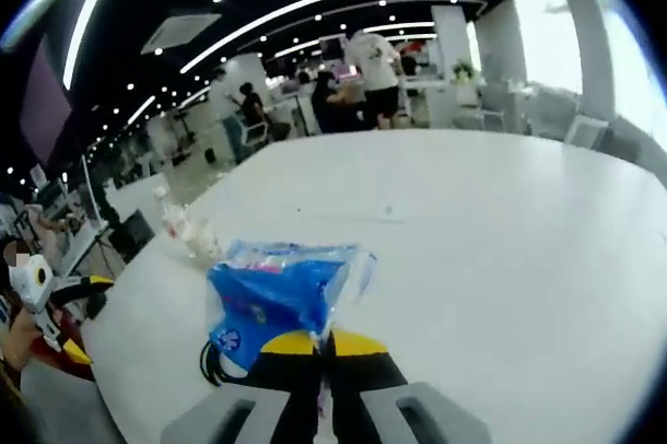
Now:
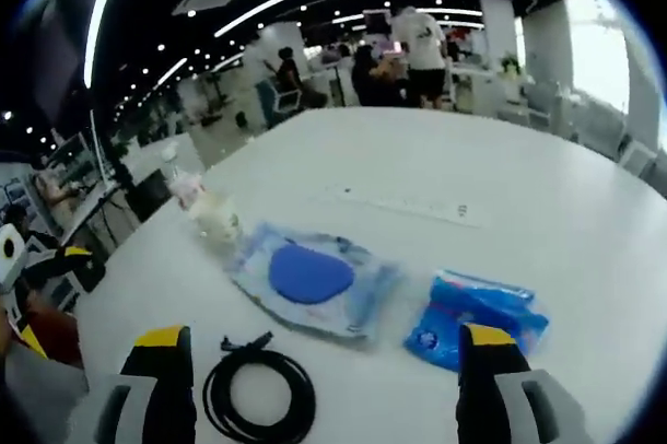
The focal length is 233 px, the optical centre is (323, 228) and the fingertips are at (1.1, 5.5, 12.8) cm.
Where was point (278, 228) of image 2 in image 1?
[249, 242]
